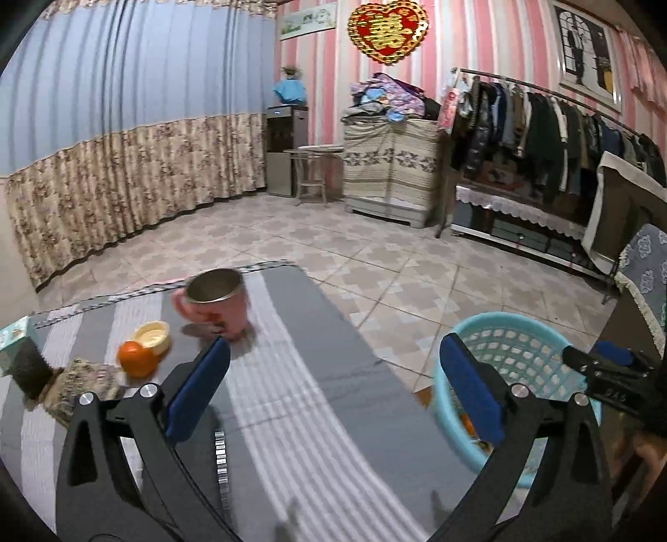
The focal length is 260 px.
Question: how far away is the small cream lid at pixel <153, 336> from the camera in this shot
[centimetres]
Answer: around 26.7 centimetres

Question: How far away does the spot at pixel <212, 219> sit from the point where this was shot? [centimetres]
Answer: around 210.6 centimetres

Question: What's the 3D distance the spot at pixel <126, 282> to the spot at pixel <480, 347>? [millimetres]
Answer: around 1715 millimetres

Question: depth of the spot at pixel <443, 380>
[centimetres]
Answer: around 21.6 centimetres

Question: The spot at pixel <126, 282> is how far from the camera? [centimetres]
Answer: around 119.6 centimetres

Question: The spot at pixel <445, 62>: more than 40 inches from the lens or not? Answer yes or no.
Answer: yes

